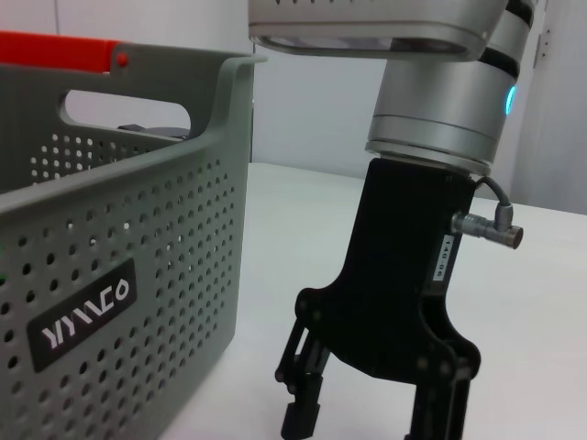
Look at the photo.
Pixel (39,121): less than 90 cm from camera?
yes

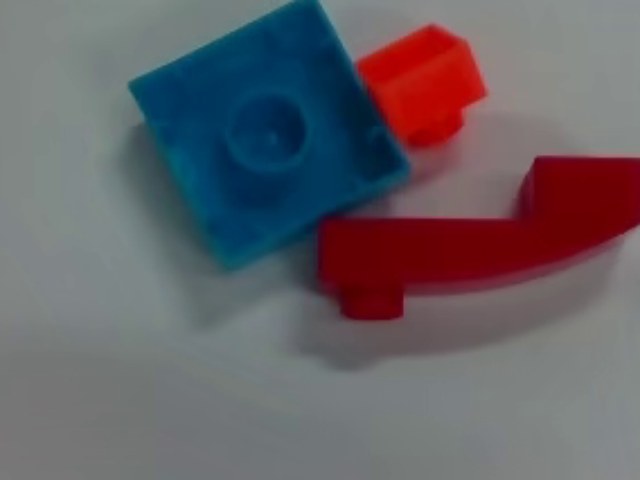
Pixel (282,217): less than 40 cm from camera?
yes

